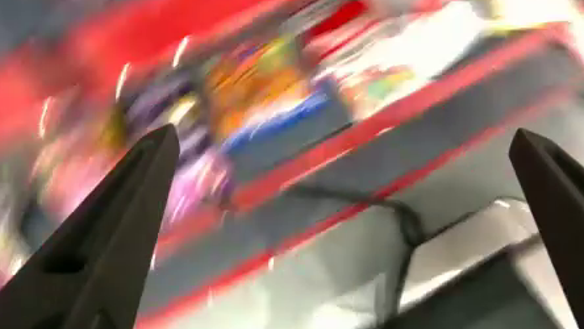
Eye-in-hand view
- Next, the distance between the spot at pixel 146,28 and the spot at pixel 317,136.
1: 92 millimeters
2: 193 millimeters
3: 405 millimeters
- 3
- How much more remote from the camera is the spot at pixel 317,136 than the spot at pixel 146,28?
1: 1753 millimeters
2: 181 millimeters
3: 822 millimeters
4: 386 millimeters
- 4
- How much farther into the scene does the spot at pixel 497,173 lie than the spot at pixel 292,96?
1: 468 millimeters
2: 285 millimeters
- 1
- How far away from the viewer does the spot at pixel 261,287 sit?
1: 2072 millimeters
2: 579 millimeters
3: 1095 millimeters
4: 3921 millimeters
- 3
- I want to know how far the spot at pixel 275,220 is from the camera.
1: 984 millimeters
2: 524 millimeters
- 1
